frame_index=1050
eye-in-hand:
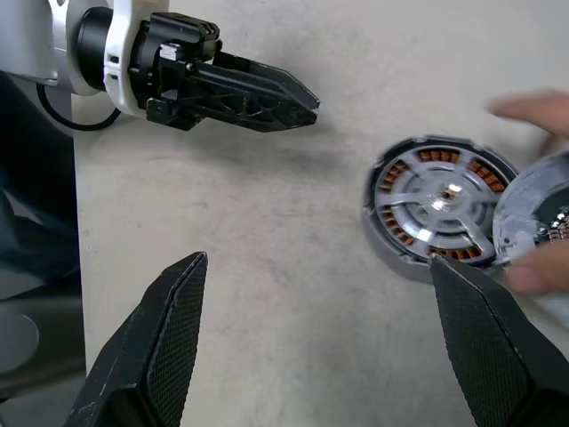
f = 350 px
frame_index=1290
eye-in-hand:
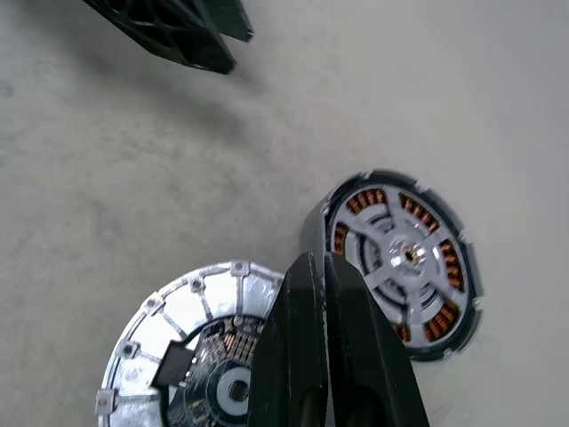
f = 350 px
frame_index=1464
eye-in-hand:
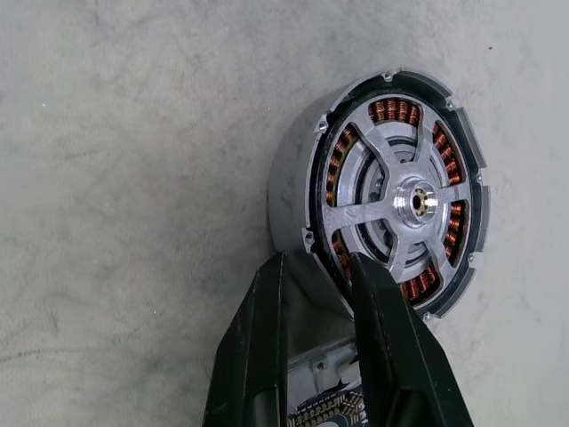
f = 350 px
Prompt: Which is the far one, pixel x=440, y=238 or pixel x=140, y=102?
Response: pixel x=440, y=238

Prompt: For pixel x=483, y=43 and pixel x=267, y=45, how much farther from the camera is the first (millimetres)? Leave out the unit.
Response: 64

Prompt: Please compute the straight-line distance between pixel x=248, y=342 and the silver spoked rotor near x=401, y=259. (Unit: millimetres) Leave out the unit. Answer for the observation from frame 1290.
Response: 76

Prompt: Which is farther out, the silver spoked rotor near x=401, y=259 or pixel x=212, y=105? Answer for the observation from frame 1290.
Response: pixel x=212, y=105

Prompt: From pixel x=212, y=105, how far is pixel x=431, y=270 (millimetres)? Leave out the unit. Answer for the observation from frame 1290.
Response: 138

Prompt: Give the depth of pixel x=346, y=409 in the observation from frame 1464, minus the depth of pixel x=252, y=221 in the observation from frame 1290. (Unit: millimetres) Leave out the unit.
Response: -65

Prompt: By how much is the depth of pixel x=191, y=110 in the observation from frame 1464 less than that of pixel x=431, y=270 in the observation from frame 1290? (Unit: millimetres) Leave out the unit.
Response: 46

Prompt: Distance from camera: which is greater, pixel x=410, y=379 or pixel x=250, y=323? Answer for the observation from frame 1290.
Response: pixel x=250, y=323

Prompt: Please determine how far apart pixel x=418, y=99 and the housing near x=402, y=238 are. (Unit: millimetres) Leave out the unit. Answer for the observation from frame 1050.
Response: 131

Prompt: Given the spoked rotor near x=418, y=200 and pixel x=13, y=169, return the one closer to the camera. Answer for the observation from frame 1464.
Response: pixel x=13, y=169

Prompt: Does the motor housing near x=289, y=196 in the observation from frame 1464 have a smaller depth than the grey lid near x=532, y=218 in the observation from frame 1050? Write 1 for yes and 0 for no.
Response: 1

